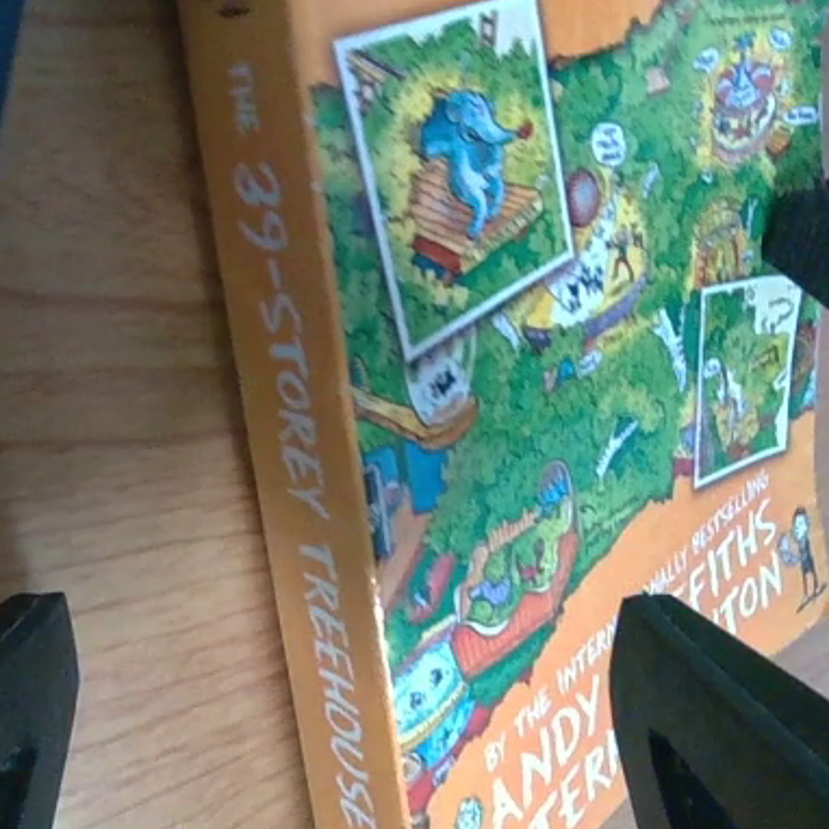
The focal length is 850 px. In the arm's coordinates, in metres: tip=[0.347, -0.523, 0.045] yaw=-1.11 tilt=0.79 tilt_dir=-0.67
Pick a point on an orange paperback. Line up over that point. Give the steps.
Orange paperback: at (498, 98)
Where the gripper would land: (189, 564)
Error right in the image ≈ 0.035 m
Error up in the image ≈ 0.064 m
Image right, in the arm's axes = (cos(yaw), sin(yaw)) = (cos(-1.11), sin(-1.11)) = (0.445, -0.896)
Image up, in the arm's axes = (-sin(yaw), cos(yaw)) = (0.896, 0.445)
Move = error right × image right + error up × image up = 0.035 × (0.445, -0.896) + 0.064 × (0.896, 0.445) = (0.073, -0.003) m
New position = tip + move = (0.347, -0.523) + (0.073, -0.003) = (0.420, -0.526) m
Length of the move = √(0.073² + (-0.003)²) = 0.073 m
Lined up to begin with (within 0.02 m)? 0.073 ≥ 0.02, so no
